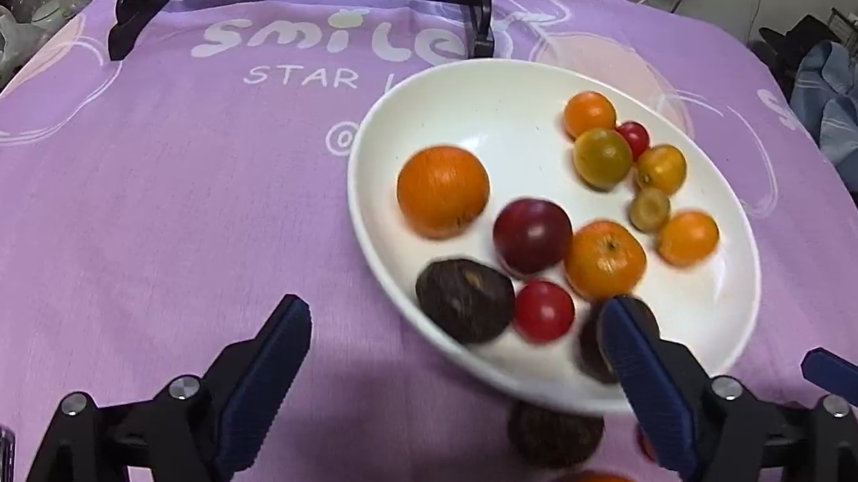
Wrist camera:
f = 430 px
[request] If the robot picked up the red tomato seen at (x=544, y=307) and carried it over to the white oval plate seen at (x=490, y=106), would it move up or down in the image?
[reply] up
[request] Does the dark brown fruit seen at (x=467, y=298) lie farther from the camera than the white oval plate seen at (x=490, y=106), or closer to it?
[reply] closer
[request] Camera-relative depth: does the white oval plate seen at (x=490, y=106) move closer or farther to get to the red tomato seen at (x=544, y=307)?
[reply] closer
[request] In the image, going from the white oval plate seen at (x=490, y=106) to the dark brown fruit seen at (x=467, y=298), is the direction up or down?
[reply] down
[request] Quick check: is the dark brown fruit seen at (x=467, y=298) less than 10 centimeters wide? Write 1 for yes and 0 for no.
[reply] 1
